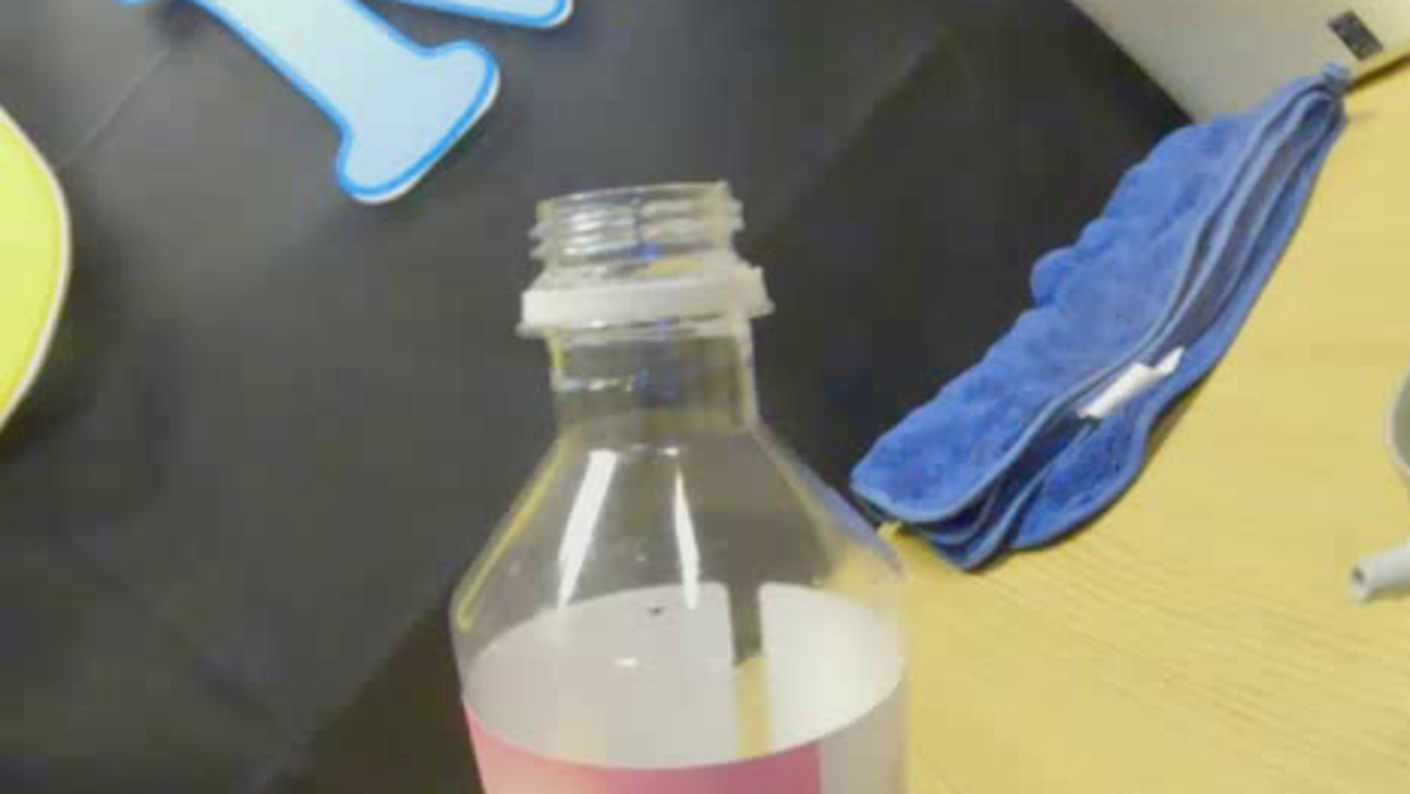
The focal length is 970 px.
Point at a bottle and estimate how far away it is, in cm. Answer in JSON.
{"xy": [671, 613], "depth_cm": 10.5}
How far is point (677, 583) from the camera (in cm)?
10.6
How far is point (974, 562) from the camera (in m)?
0.449
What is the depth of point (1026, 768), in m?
0.296
